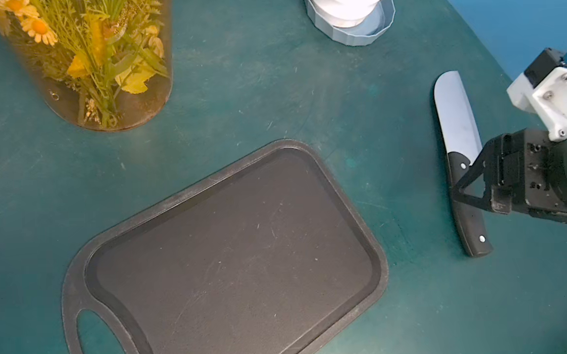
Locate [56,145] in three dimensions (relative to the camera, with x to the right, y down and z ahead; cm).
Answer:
(-23.0, -2.9, 32.5)

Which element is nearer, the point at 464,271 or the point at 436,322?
the point at 436,322

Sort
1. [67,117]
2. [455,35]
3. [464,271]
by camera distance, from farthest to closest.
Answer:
[455,35] → [464,271] → [67,117]

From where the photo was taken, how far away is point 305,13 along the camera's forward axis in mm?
477

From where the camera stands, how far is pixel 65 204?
0.306 metres

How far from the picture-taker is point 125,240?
1.010 ft

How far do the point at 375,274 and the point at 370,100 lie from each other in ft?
0.704

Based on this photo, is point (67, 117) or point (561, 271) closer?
point (67, 117)

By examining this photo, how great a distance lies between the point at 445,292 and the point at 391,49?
0.317 m

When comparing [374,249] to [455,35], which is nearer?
[374,249]

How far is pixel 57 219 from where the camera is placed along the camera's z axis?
29.9cm

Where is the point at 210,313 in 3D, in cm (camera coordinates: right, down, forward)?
(-7.0, 12.4, 30.3)

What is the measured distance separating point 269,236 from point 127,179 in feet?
0.514

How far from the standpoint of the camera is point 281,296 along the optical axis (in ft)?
1.070

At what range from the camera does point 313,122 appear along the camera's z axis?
0.415m

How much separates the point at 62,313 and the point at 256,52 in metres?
0.343

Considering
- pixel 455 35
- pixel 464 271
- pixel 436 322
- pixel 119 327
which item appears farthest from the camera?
pixel 455 35

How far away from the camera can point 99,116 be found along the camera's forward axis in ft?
1.074

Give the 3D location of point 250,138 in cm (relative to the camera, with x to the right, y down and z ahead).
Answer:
(-4.0, -3.9, 38.4)

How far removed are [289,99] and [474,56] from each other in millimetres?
316

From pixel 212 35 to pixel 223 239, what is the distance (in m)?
0.244

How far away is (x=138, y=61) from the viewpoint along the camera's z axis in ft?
0.972

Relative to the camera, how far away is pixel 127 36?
27.1cm
